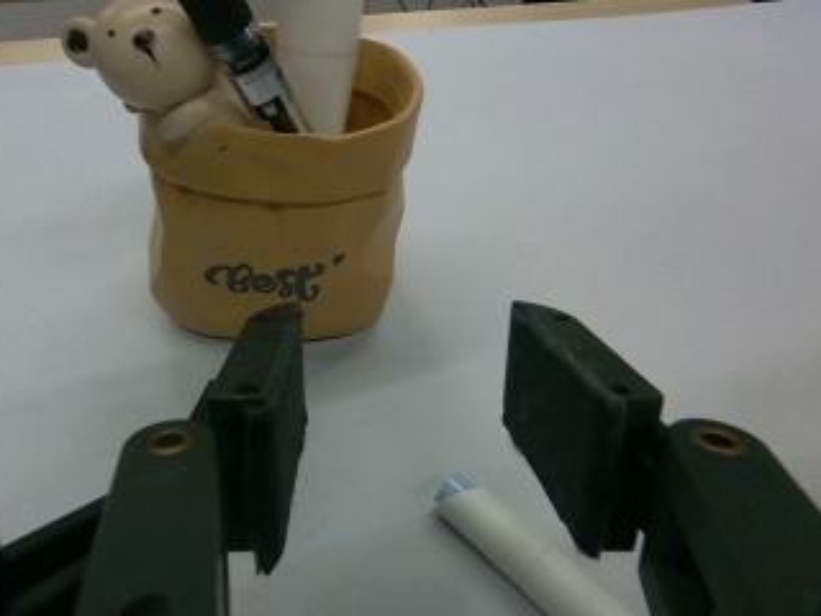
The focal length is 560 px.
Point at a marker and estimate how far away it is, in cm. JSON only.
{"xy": [547, 578], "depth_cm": 12.9}
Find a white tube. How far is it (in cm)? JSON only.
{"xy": [337, 26], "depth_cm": 15.0}
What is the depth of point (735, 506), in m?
0.06
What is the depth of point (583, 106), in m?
0.34
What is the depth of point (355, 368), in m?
0.18
